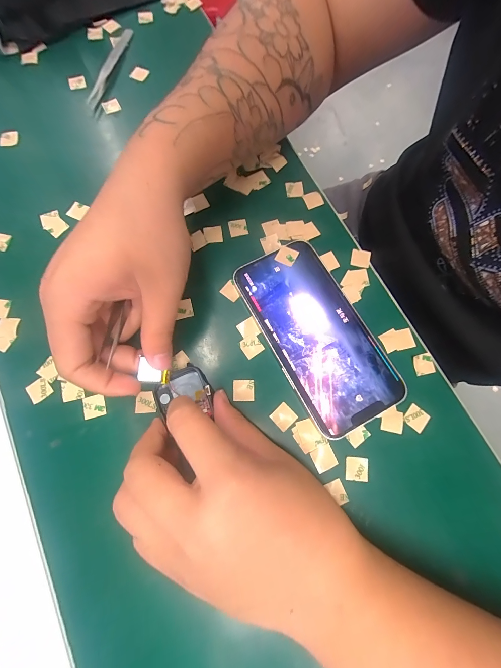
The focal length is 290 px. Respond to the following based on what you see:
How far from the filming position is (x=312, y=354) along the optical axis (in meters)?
0.212

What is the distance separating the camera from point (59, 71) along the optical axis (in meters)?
0.295

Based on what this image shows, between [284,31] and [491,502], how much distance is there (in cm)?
36.1

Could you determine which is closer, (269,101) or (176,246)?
(176,246)

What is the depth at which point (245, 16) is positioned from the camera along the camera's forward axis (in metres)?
0.205

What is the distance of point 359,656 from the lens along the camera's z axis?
13.3 centimetres

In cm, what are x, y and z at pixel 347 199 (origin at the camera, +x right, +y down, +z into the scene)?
(15.0, -20.8, 45.2)

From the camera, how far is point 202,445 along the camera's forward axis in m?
0.139

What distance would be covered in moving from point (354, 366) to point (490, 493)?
124mm

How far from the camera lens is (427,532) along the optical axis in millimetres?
192

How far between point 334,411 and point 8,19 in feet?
1.626

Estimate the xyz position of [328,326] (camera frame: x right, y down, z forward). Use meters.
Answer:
(0.059, -0.005, 0.219)

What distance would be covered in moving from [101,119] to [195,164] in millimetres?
176

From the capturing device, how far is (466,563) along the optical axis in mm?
187

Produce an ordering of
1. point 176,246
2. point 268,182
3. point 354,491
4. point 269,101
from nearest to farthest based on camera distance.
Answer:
point 176,246, point 354,491, point 269,101, point 268,182

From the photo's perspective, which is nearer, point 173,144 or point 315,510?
point 315,510

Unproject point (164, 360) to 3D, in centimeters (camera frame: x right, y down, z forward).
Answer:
(-5.6, 1.7, 18.9)

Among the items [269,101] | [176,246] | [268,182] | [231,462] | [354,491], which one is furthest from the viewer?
[268,182]

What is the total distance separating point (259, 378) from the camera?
218 millimetres

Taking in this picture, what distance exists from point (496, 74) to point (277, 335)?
0.650 feet

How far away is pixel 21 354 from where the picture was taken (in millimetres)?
219
